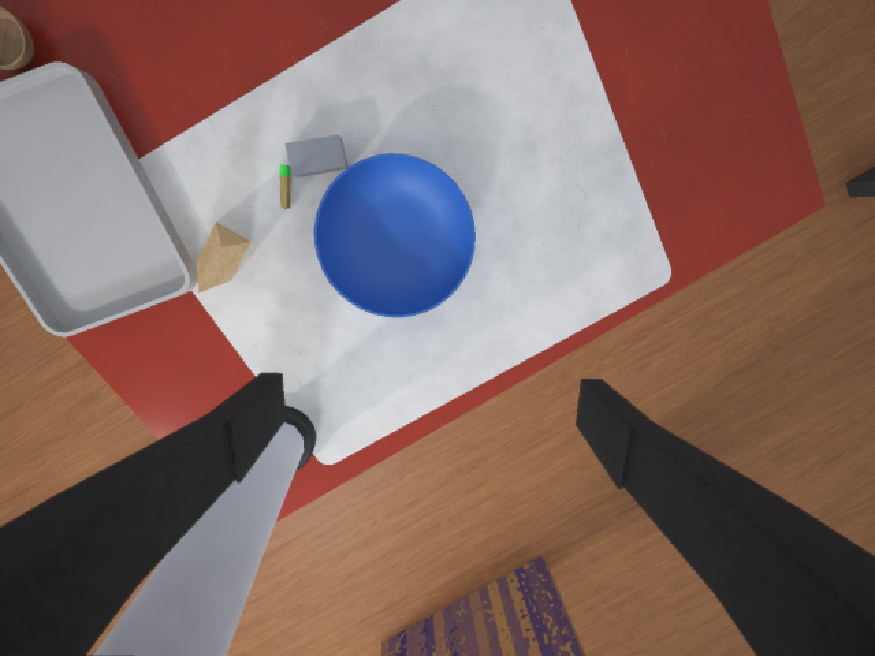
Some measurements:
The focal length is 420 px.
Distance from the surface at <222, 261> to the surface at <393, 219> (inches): 7.2 inches
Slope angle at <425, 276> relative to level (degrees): 33°
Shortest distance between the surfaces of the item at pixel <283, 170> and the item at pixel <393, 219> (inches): 1.9 inches
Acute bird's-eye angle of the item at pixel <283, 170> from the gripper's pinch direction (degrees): 87°
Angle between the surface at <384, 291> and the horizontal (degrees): 40°
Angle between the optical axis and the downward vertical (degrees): 16°
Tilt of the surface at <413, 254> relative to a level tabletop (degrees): 0°
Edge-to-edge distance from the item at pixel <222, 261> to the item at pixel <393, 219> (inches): 3.1 inches
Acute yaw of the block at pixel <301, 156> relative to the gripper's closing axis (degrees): 11°
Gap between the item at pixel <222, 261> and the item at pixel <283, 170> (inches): 2.1 inches
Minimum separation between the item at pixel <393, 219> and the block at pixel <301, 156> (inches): 0.5 inches
